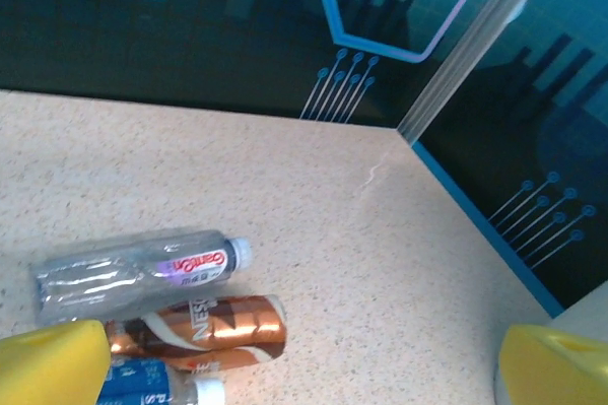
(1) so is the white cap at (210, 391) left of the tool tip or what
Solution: Yes
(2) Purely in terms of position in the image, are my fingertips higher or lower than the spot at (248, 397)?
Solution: Higher
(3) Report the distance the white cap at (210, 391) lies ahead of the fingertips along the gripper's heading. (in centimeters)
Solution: 11.5 centimeters
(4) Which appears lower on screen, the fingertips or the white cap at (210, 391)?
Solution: The white cap at (210, 391)
